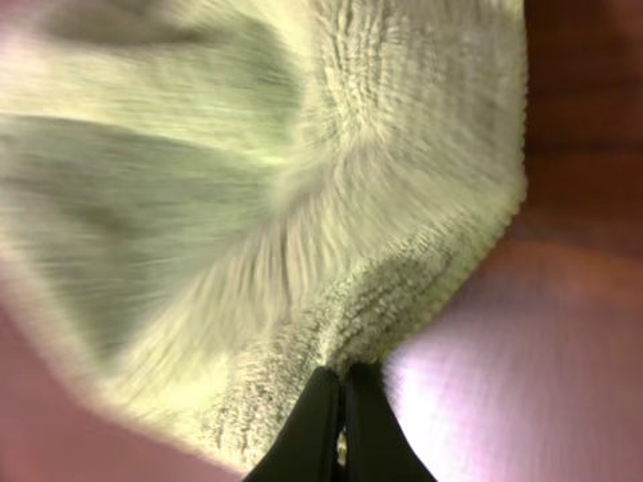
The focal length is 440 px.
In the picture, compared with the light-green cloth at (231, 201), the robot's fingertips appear lower.
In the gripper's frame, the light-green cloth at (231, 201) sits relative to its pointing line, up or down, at 1.3 centimetres up.
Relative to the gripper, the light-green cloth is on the left.
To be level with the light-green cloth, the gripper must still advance 9.2 centimetres.
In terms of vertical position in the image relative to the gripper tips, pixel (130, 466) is further down.
